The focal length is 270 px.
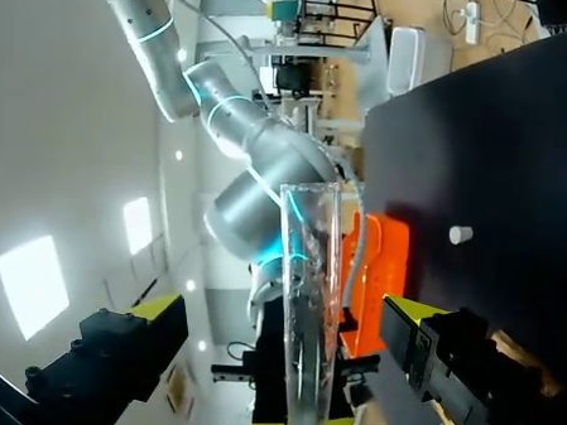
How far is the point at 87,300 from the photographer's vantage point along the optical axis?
1.810m

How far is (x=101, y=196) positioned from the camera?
218.5cm

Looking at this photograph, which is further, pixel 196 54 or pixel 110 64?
pixel 196 54

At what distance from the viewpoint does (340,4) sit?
182.0 cm

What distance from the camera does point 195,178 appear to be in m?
5.234

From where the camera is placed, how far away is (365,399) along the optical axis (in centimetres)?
203.1

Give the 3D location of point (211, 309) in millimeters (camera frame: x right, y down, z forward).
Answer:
(-1657, 2270, 5795)

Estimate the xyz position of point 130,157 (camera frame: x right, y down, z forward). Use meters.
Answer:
(-1.827, -0.648, 2.789)

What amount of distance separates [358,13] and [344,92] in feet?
3.687

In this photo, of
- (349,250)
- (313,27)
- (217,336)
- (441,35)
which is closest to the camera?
(349,250)

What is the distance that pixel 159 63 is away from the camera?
0.428 meters

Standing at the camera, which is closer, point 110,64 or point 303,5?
point 303,5

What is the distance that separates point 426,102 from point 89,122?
8.545ft

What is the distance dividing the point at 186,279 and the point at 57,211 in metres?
3.194

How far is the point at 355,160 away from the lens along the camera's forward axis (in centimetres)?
223.7

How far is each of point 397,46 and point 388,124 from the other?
115.8 centimetres

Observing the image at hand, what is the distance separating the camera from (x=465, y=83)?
25.6 centimetres

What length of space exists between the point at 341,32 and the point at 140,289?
4.291m

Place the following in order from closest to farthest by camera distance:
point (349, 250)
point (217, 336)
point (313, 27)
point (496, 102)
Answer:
point (496, 102) < point (349, 250) < point (313, 27) < point (217, 336)

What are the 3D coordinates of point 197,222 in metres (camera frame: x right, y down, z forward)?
(-1.779, 0.220, 5.380)

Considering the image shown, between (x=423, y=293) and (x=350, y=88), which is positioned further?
(x=350, y=88)

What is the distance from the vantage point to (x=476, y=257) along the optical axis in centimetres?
26.5

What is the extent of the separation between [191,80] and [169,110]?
0.267 ft
